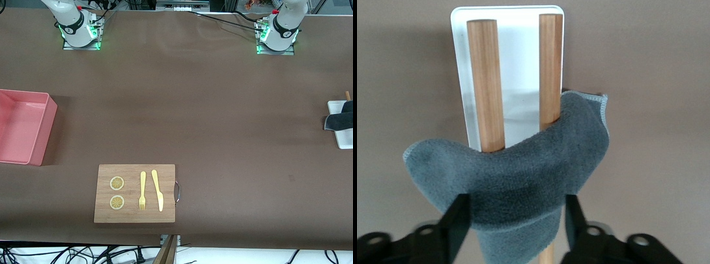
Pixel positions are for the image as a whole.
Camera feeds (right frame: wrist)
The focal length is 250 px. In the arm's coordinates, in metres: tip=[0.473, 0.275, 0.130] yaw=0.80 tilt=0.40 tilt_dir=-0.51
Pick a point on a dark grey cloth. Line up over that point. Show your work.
Dark grey cloth: pixel (518, 166)
Spot straight below the gripper: (517, 205)
Offset right in the image ≈ 0.003 m
Offset up in the image ≈ 0.033 m
Image right, in the arm's axes = (cos(yaw), sin(yaw)) = (cos(0.80), sin(0.80)) = (0.697, 0.717)
Image up, in the arm's axes = (-sin(yaw), cos(yaw)) = (-0.717, 0.697)
Move = offset right × image right + offset up × image up = 0.003 × (0.697, 0.717) + 0.033 × (-0.717, 0.697) = (-0.022, 0.025) m
New position = tip + move = (0.473, 0.275) + (-0.022, 0.025) = (0.451, 0.300) m
Length of the move = √((-0.022)² + 0.025²) = 0.033 m
Lined up before moving (within 0.02 m)? 0.033 ≥ 0.02, so no
